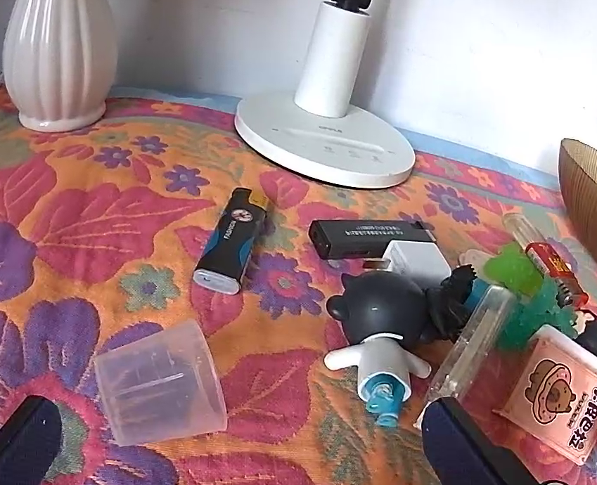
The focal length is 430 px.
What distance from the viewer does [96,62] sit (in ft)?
0.889

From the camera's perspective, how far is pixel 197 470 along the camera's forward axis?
0.423ft

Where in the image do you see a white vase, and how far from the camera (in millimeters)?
(58,38), 240 millimeters

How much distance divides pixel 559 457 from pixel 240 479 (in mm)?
159

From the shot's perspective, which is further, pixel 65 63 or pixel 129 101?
pixel 129 101

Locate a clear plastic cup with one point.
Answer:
(159,382)

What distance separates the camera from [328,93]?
1.206ft

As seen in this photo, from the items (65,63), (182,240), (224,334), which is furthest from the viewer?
(65,63)

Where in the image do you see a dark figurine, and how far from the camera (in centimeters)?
(384, 319), 17.7 centimeters

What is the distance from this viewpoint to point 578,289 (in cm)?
20.7

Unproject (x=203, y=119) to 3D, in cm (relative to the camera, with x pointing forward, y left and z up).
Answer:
(34.0, 7.6, 10.2)

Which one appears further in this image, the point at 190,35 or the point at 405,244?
the point at 190,35

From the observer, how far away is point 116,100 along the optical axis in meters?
0.344

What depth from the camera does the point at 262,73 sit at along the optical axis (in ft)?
1.421

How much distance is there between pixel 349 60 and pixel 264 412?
0.301m

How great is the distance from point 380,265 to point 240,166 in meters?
0.127

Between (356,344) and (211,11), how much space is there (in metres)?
0.361

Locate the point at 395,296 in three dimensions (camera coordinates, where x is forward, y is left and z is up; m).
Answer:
(0.180, -0.042, -0.023)

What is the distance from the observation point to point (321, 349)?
0.617 feet

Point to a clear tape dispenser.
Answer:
(469, 347)

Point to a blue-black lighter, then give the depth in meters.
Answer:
(233, 242), 0.215 meters

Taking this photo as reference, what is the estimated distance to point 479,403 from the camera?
185 millimetres

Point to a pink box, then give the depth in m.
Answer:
(564, 396), 0.164 m
